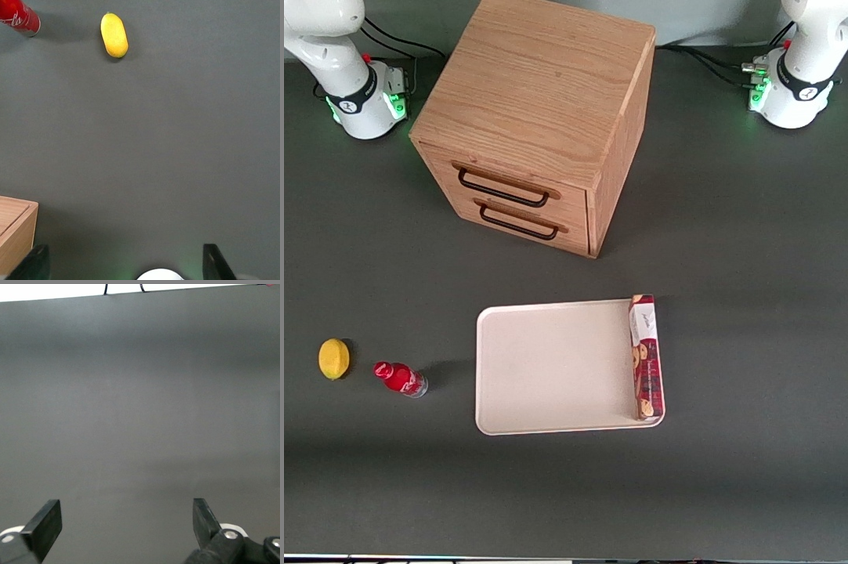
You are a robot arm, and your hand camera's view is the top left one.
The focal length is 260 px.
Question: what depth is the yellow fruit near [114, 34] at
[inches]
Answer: 19.8 in.

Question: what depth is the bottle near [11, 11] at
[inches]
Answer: 17.0 in.

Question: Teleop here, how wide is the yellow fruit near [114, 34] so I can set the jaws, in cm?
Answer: 5.1 cm.

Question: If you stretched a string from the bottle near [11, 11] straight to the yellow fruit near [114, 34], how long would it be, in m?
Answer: 0.180 m.

